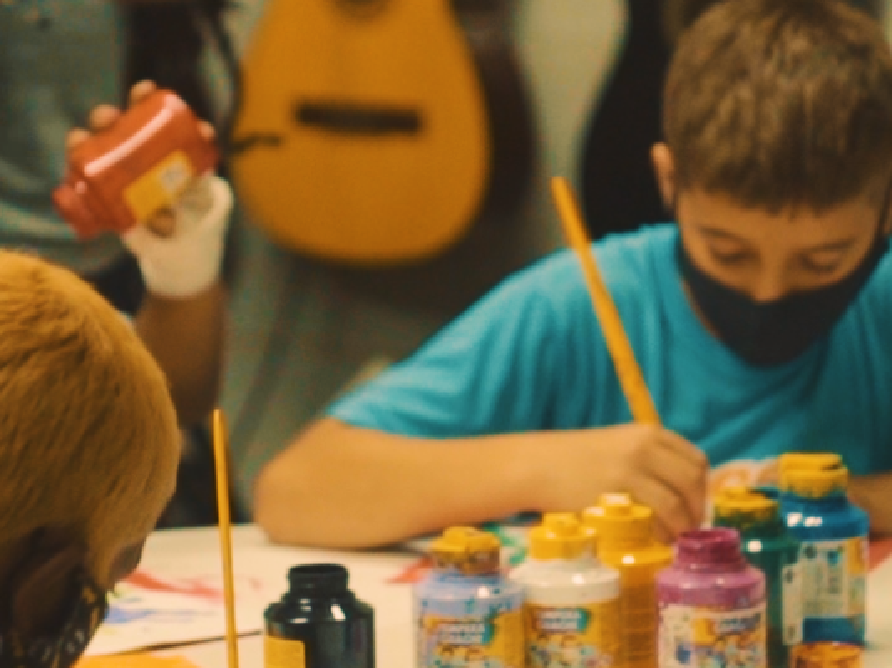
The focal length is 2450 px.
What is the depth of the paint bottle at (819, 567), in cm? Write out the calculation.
Opposite edges: (827, 453), (834, 650)
Actual size: about 17.5 cm
Apparent size = sqrt((834 - 827)^2 + (650 - 453)^2) = 197 px
Distance = focal length * actual size / apparent size = 2450 * 17.5 / 197 = 217.6 cm
